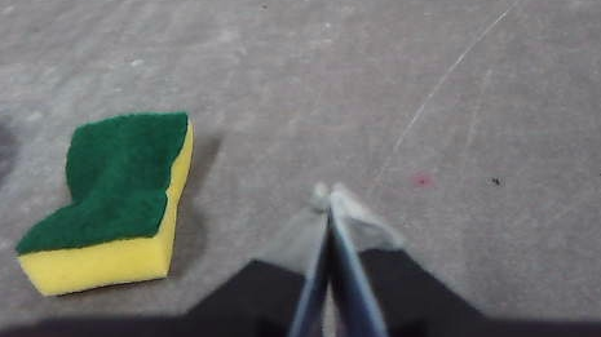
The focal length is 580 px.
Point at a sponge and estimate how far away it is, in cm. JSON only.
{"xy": [129, 162], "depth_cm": 30.3}
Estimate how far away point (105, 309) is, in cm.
27.1
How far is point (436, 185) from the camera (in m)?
0.30
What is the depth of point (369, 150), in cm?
33.5
